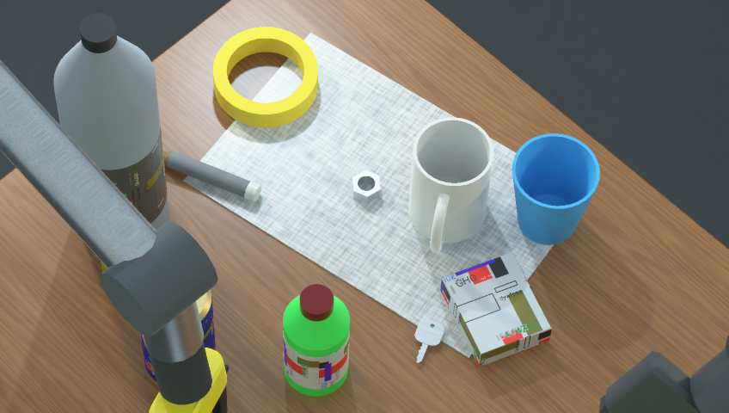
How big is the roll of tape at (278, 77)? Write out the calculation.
True span ≈ 10.1 cm
Endpoints: (213, 77), (317, 77)
Span in the image = 317 − 213 = 104 px
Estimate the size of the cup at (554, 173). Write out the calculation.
True span ≈ 10.4 cm
Endpoints: (524, 233), (573, 137)
Span in the image = √((573 − 524)² + (233 − 137)²) = 108 px
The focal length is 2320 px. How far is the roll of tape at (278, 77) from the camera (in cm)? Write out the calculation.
Distance from the camera = focal length × true span / span in the image = 2320 × 10.1 / 104 = 225.3 cm
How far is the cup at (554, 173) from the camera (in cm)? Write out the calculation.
Distance from the camera = focal length × true span / span in the image = 2320 × 10.4 / 108 = 223.4 cm
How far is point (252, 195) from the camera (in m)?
2.200
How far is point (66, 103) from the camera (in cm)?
198.5
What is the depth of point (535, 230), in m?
2.171
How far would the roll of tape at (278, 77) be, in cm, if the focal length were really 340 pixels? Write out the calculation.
Distance from the camera = focal length × true span / span in the image = 340 × 10.1 / 104 = 33.0 cm
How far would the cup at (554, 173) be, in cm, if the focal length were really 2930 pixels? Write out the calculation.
Distance from the camera = focal length × true span / span in the image = 2930 × 10.4 / 108 = 282.1 cm
